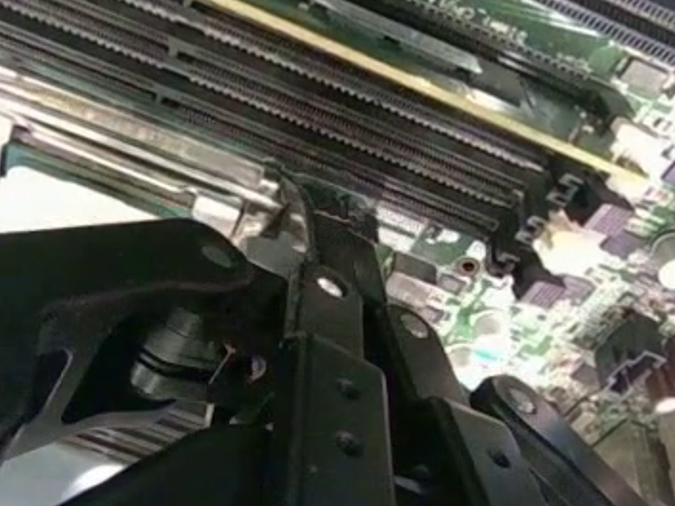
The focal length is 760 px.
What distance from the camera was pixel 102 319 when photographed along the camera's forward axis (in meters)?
0.09

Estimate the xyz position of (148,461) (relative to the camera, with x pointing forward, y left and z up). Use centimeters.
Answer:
(7.6, 1.9, -2.1)

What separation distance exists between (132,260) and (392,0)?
6.5 centimetres

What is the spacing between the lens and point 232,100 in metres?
0.14

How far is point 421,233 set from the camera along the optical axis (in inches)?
6.42

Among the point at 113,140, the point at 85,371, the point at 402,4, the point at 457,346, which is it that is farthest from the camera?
the point at 457,346

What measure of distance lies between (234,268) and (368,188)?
0.05 metres

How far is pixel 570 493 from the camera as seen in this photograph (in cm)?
10.6

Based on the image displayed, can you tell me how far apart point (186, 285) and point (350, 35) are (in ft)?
0.17

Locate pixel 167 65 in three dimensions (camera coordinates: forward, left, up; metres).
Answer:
(0.140, 0.032, 0.035)

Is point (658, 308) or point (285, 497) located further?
point (658, 308)

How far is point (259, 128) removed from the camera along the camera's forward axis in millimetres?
146

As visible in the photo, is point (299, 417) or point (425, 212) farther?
point (425, 212)

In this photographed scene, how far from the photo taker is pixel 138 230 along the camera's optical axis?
107 mm

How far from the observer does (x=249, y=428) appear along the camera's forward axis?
0.09 meters

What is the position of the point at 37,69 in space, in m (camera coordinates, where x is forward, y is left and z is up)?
(0.144, 0.058, 0.036)

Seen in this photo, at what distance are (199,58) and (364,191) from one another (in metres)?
0.04

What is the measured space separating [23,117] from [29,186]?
1.5 centimetres

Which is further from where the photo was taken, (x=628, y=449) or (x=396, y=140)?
(x=628, y=449)

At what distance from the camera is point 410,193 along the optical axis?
0.497 feet

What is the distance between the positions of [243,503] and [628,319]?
12.0 cm

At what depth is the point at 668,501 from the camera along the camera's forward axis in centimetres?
17.7

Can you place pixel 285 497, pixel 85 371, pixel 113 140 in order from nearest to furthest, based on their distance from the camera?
pixel 285 497 → pixel 85 371 → pixel 113 140
